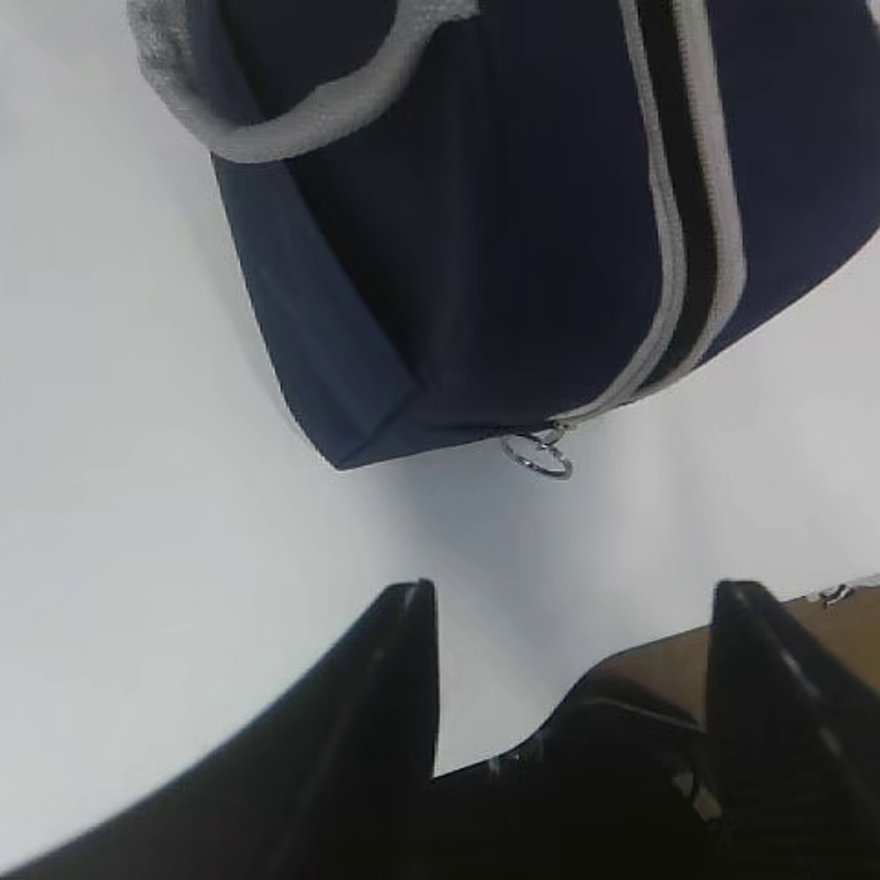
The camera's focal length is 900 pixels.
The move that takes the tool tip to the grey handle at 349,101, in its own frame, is 5.2 cm left, 6.7 cm up and 12.1 cm forward.
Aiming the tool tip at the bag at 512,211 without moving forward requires 1.4 cm left and 4.4 cm up.
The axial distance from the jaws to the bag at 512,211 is 11.1 cm.
